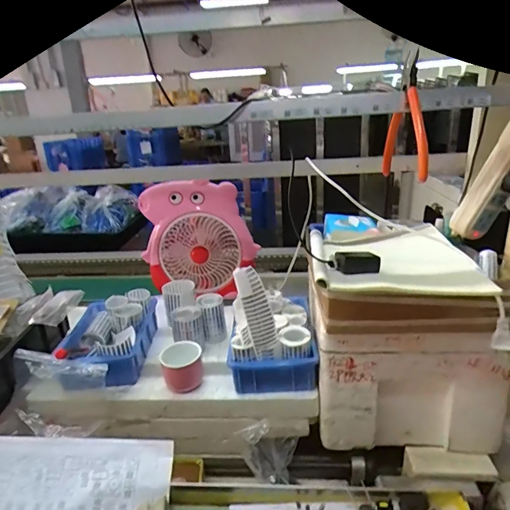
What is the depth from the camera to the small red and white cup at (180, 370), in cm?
62.0
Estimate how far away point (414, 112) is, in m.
0.451
